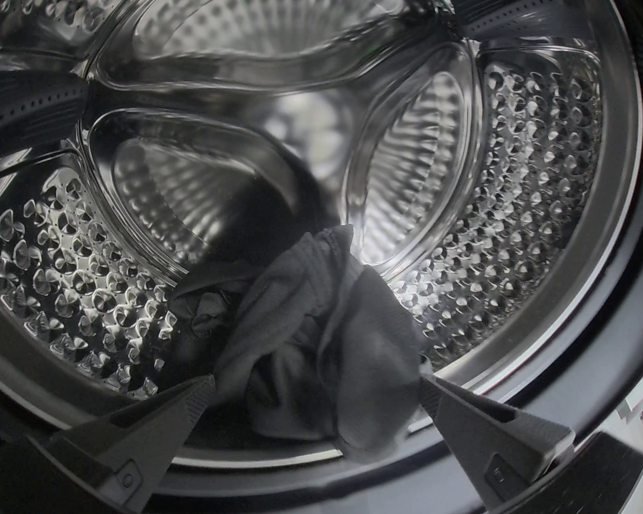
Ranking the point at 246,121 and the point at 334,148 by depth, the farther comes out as the point at 334,148.
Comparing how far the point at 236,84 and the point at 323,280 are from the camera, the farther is the point at 236,84.
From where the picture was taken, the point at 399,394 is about 8.7cm away.
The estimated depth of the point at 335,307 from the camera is 10.9cm.
